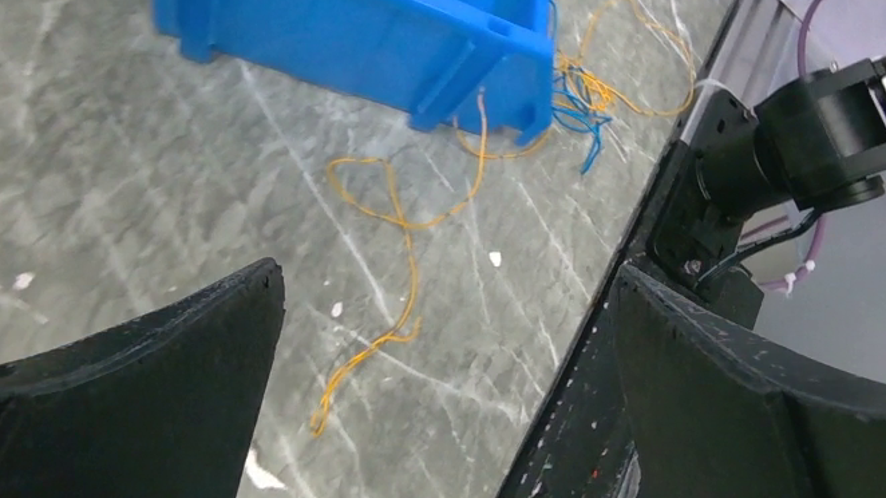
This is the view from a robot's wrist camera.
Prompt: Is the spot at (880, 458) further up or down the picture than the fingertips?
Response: Down

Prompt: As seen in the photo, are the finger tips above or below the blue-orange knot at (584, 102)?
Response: Below

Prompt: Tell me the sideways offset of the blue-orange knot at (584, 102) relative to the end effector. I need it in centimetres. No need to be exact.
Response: Right: 9 cm

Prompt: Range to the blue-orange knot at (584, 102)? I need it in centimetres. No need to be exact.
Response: 45 cm

